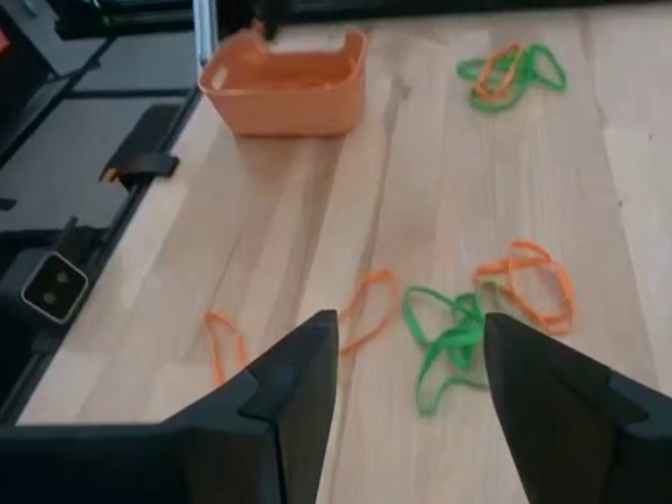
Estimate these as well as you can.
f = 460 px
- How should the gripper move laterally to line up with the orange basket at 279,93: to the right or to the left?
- Left.
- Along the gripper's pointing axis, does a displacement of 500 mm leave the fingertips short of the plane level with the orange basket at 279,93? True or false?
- False.
